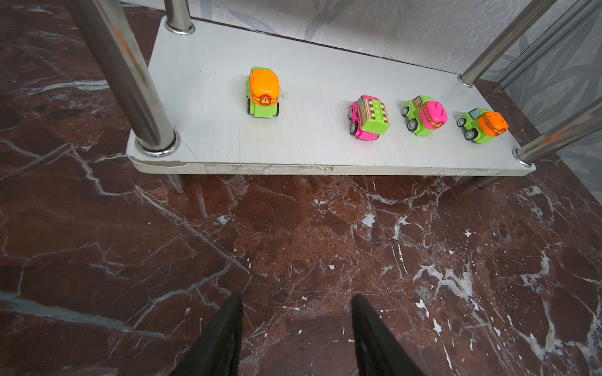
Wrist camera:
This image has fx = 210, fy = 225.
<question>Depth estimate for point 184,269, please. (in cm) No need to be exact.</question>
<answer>19 cm</answer>
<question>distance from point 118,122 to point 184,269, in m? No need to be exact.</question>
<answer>0.18 m</answer>
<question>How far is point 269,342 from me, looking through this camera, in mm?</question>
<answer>181 mm</answer>
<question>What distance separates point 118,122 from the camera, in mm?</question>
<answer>240 mm</answer>
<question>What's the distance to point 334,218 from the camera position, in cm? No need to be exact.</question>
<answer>26 cm</answer>
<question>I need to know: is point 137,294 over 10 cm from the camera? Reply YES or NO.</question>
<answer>YES</answer>
